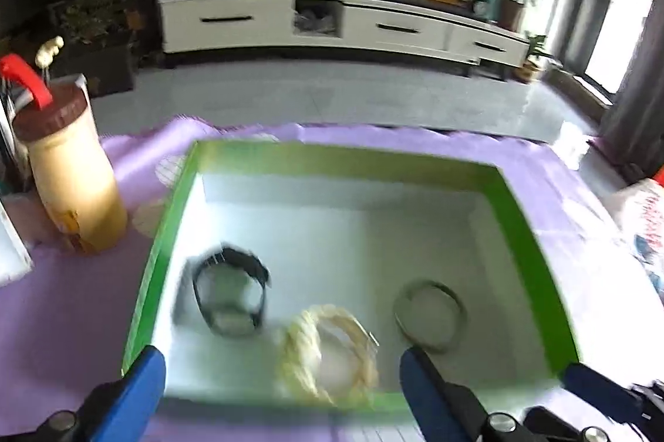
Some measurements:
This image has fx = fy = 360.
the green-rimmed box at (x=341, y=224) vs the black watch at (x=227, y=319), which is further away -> the green-rimmed box
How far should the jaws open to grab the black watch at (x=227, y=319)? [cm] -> approximately 6cm
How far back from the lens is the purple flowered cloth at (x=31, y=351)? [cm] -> approximately 23cm
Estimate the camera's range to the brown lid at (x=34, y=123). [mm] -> approximately 200mm
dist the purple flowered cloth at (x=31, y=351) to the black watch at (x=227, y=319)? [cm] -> approximately 16cm
